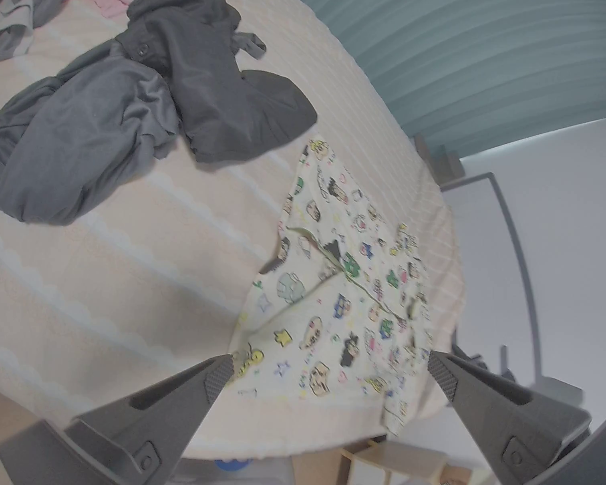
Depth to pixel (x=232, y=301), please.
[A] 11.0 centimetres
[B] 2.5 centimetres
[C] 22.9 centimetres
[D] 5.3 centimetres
[C]
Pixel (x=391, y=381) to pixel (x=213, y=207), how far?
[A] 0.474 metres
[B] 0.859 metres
[A]
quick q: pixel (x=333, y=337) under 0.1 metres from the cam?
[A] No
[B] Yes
[A]
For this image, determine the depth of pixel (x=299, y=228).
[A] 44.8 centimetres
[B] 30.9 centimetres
[B]
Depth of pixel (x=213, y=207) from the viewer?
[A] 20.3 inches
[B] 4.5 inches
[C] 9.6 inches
[C]
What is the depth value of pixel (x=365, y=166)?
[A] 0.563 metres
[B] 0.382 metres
[A]
